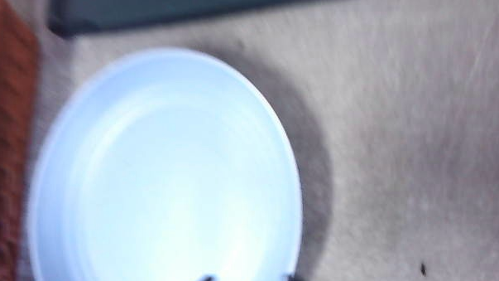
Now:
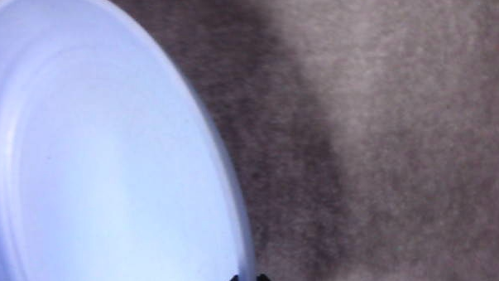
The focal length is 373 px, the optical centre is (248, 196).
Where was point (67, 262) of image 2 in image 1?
[125, 240]
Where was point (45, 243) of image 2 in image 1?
[108, 228]
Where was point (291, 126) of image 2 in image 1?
[298, 134]
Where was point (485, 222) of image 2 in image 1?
[410, 181]
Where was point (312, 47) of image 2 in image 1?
[311, 90]
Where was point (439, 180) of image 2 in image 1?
[384, 160]
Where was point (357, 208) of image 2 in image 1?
[338, 181]
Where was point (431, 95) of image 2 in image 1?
[377, 114]
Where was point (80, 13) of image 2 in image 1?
[171, 67]
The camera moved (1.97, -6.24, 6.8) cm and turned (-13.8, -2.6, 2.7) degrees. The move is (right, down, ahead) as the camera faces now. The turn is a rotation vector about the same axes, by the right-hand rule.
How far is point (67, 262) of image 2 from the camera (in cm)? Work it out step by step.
Match in image 1: (125, 240)
Lens distortion: small
With the camera's turn undone = (125, 240) rotated by (13.8, 2.6, -2.7) degrees = (144, 155)
Shift in y = 155 - 262 = -107 px
Pixels from centre = 155 - 196 = -41 px
Depth = (focal length * move down - pixels from centre * move ahead) / shift = (373 * (-6.24) - (-41) * 6.8) / (-107) = (-2327.52 - (-278.8)) / (-107) = -2048.72 / (-107) = 19.1 cm
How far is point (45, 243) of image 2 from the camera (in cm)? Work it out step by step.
Match in image 1: (108, 228)
Lens distortion: small
With the camera's turn undone = (108, 228) rotated by (13.8, 2.6, -2.7) degrees = (126, 144)
Shift in y = 144 - 243 = -99 px
Pixels from centre = 144 - 196 = -52 px
Depth = (focal length * move down - pixels from centre * move ahead) / shift = (373 * (-6.24) - (-52) * 6.8) / (-99) = (-2327.52 - (-353.6)) / (-99) = -1973.92 / (-99) = 19.9 cm
